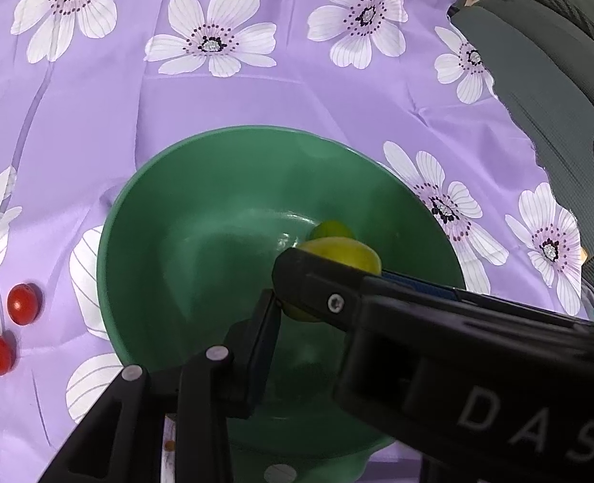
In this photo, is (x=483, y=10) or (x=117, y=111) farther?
(x=483, y=10)

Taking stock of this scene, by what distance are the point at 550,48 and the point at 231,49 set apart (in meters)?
0.775

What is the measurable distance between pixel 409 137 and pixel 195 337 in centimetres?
43.5

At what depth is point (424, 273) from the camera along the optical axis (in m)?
0.187

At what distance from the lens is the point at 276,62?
439mm

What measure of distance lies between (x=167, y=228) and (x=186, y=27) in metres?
0.418

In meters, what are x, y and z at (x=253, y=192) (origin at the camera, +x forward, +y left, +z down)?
(0.225, 0.034, -0.038)

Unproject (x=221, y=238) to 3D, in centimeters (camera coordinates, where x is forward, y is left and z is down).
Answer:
(21.6, 5.7, -0.2)

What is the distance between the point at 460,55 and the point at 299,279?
0.689m

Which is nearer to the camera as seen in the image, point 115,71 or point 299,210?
point 299,210

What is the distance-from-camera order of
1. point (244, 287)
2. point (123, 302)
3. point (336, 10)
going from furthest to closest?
point (336, 10) > point (244, 287) > point (123, 302)

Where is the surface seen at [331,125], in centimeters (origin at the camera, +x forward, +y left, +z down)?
(36.2, -4.3, -15.1)

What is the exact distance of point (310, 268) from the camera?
9.2 centimetres

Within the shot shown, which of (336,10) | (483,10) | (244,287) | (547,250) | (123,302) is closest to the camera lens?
(123,302)

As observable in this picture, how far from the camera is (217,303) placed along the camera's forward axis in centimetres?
19.0

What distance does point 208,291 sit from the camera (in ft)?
0.629

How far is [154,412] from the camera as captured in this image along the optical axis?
0.225 ft

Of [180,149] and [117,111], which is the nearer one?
[180,149]

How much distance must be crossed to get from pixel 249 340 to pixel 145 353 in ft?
0.223

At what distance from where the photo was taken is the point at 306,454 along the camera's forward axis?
8.7 centimetres

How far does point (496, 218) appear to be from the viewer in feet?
1.279

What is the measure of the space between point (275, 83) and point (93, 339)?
0.395m

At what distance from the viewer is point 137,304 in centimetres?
13.7
